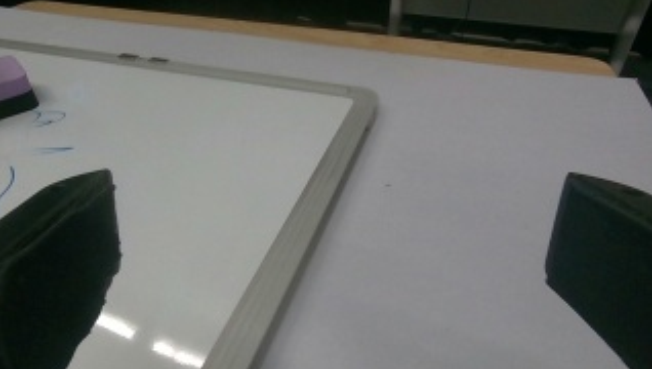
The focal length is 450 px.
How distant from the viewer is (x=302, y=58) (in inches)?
16.22

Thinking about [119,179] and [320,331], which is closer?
[320,331]

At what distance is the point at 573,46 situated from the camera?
1779 mm

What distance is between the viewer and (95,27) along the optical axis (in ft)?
1.598

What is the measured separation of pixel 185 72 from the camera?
0.367 m

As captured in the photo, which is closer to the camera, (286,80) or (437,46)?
(286,80)

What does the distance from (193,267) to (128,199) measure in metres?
0.067

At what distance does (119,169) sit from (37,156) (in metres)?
0.061

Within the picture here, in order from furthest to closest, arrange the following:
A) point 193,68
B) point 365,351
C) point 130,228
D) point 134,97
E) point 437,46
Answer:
point 437,46, point 193,68, point 134,97, point 130,228, point 365,351

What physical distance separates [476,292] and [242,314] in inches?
4.06

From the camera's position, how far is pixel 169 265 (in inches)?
8.15

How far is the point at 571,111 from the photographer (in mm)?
335

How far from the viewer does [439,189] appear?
0.262 meters

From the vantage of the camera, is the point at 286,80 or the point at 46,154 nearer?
the point at 46,154

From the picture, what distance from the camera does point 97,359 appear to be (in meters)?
0.170

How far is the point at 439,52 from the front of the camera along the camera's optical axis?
1.550 feet

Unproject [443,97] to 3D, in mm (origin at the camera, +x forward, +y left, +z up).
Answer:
(351, -90, 68)

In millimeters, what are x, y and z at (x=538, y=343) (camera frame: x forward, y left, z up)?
(187, -83, -63)

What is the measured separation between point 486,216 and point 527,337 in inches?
2.84

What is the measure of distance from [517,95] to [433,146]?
10.6 cm

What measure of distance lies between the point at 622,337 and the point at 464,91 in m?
0.302

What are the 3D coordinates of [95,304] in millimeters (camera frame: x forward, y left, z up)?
(76, 41, -21)

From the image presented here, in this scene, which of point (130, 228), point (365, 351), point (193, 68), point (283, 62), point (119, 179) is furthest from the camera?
point (283, 62)
